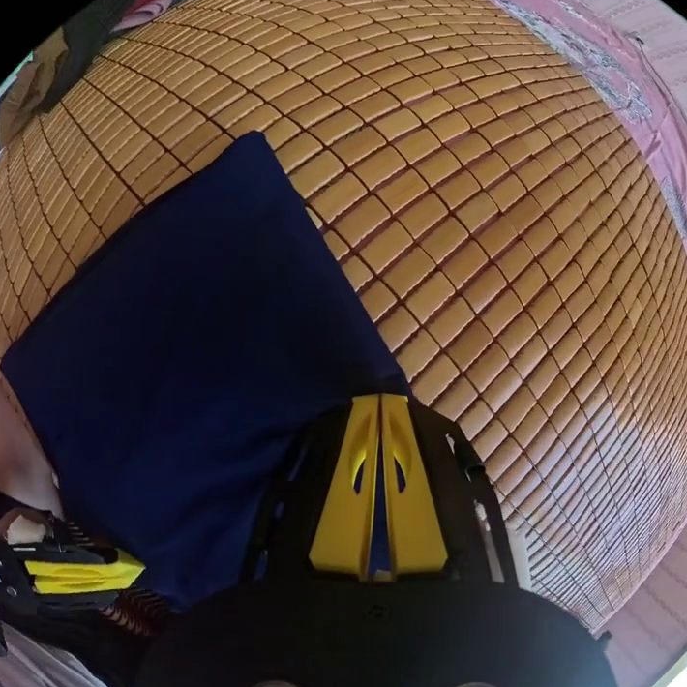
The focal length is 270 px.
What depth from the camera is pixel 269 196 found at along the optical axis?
0.403ft

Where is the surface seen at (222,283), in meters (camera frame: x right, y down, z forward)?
(-0.058, -0.030, 0.126)

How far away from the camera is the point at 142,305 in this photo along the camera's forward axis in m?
0.12

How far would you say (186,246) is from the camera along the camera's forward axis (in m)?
0.12

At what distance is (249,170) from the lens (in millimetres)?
119

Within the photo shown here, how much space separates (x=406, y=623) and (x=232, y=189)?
0.17 metres

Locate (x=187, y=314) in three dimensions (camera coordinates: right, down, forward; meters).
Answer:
(-0.077, -0.017, 0.126)

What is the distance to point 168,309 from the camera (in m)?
0.12

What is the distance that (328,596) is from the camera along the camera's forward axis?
0.04 m

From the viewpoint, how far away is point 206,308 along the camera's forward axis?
12.6cm

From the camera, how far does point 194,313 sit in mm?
126

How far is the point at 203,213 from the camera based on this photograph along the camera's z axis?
120 mm

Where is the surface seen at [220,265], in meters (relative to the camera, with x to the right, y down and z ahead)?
(-0.060, -0.039, 0.125)
